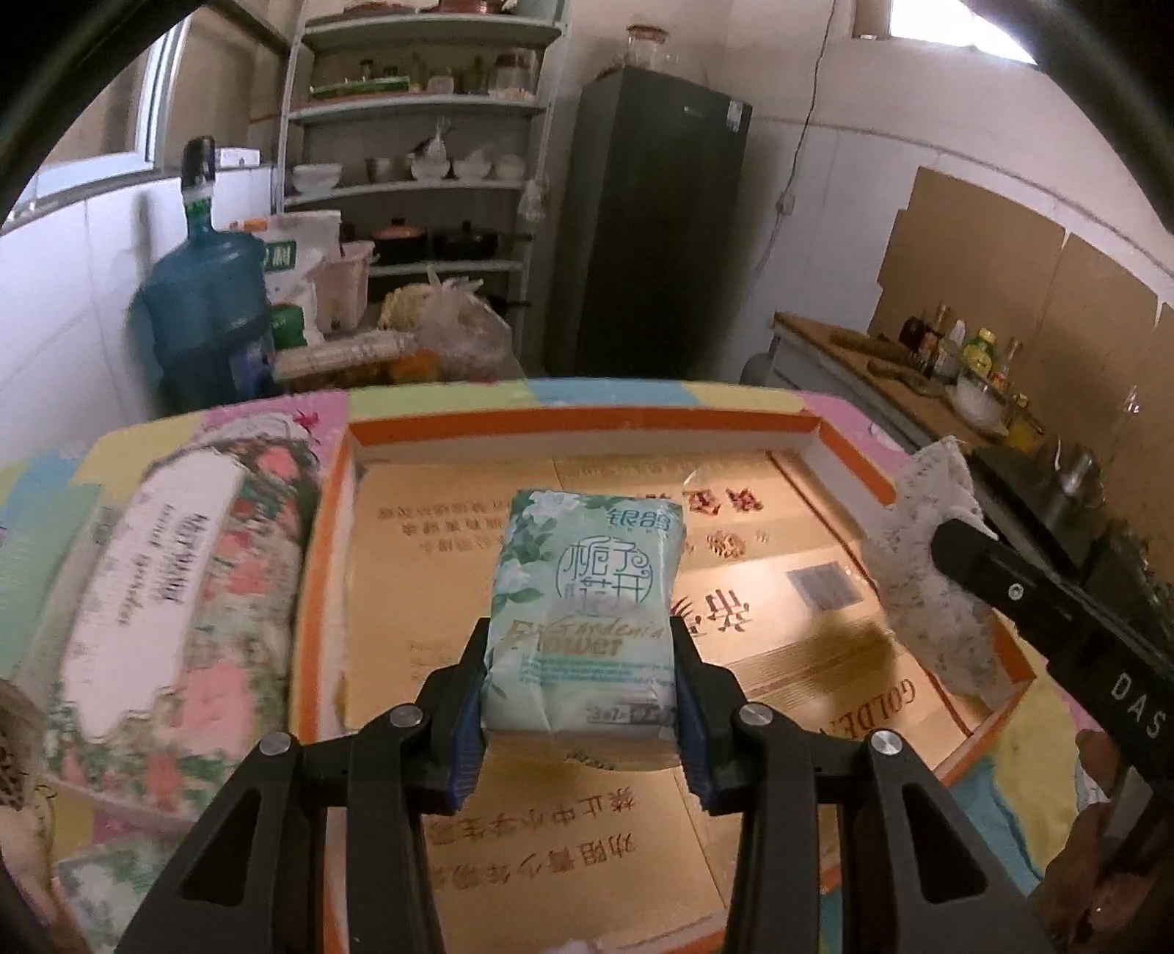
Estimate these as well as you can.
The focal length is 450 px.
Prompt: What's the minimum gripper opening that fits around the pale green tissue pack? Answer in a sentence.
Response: The real width of the pale green tissue pack is roughly 1.7 inches.

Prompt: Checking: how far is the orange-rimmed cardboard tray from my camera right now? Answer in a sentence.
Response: Relative to the camera, the orange-rimmed cardboard tray sits at a depth of 4.1 inches.

